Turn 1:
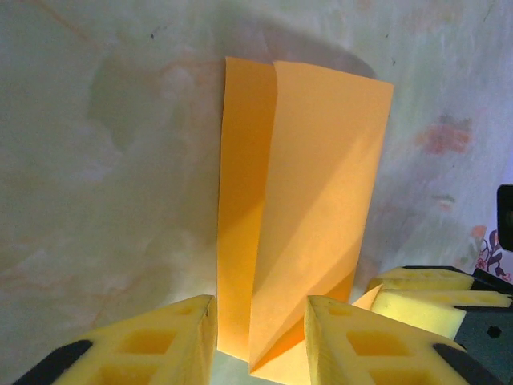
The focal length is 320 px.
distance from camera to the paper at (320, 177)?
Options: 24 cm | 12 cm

12 cm

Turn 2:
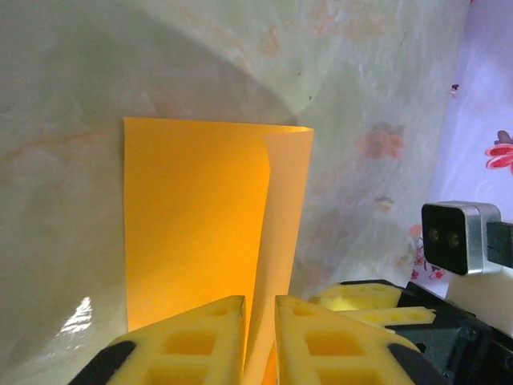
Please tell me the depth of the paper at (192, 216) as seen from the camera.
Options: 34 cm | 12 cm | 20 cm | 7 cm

12 cm

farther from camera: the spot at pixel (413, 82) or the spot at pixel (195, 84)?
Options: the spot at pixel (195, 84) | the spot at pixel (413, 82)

the spot at pixel (413, 82)

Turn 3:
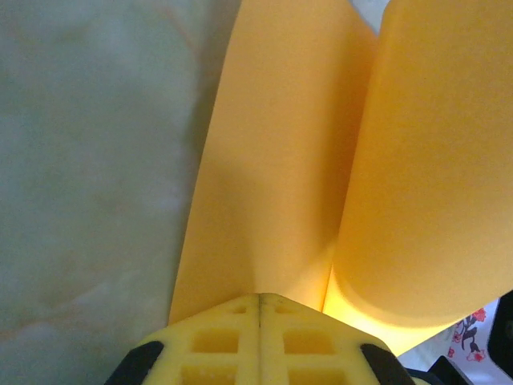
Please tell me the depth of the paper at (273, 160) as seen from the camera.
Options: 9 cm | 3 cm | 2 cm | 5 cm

9 cm

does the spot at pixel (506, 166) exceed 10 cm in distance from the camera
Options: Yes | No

No

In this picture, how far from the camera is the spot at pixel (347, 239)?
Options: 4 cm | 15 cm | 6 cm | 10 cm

10 cm

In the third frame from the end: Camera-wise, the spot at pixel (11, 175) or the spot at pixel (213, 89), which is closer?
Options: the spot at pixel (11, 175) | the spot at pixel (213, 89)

the spot at pixel (11, 175)

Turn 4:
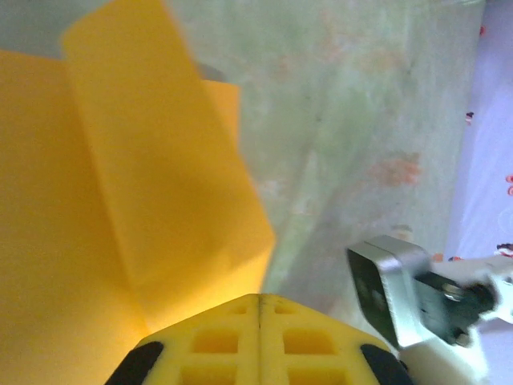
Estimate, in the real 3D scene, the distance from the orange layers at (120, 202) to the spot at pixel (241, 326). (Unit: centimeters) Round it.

5 cm

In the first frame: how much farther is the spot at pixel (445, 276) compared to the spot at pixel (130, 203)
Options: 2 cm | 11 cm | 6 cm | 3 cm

11 cm

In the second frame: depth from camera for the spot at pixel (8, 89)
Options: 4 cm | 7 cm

7 cm

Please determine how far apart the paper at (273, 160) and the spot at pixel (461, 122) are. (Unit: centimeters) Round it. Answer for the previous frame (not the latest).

4 cm

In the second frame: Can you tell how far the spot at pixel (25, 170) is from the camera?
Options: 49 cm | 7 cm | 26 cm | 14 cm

7 cm

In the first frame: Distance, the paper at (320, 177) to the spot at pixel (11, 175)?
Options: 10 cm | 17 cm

10 cm

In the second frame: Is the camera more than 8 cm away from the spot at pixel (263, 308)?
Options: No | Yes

Yes

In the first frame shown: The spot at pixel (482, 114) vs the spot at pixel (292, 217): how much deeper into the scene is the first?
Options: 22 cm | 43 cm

22 cm

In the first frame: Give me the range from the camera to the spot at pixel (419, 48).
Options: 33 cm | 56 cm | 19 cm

19 cm

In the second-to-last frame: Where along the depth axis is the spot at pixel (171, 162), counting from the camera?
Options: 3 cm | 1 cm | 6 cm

6 cm

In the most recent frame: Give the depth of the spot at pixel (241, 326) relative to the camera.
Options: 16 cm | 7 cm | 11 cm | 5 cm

7 cm

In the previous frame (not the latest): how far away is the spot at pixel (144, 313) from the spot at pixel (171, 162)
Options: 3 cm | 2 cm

3 cm

